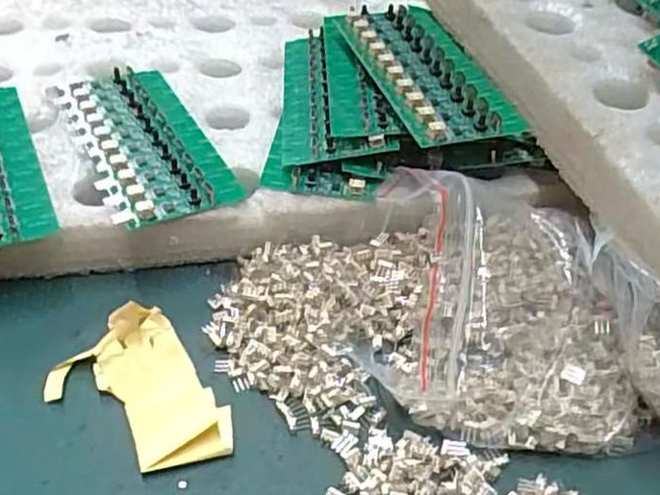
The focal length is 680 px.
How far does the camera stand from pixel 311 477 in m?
0.28

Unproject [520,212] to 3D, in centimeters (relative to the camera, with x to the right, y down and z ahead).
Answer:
(10.3, -1.9, 36.9)

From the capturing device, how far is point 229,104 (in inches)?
16.88

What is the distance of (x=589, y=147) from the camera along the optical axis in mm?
323

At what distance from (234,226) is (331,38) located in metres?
0.16

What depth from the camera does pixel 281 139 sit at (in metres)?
0.39

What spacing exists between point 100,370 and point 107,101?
0.18m

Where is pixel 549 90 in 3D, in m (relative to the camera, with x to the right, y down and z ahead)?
(0.110, -0.078, 0.341)

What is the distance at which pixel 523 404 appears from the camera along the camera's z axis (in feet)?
0.98

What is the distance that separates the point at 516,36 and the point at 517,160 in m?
0.07

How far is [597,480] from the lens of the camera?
0.913 ft

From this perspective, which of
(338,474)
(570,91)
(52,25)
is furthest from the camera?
(52,25)

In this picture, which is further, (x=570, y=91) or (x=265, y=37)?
(x=265, y=37)

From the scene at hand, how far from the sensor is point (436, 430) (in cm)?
29.3

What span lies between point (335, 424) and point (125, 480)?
3.50 inches

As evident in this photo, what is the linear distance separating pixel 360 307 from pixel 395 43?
0.17m

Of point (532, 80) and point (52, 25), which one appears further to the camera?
point (52, 25)

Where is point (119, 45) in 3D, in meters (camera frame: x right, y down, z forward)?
(-0.140, -0.135, 0.471)

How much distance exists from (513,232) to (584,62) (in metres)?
0.10

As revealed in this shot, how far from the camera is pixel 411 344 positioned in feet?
1.07

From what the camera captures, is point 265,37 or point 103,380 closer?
point 103,380

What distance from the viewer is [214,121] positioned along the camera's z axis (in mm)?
417

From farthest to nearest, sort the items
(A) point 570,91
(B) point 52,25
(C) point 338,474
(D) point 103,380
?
1. (B) point 52,25
2. (A) point 570,91
3. (D) point 103,380
4. (C) point 338,474
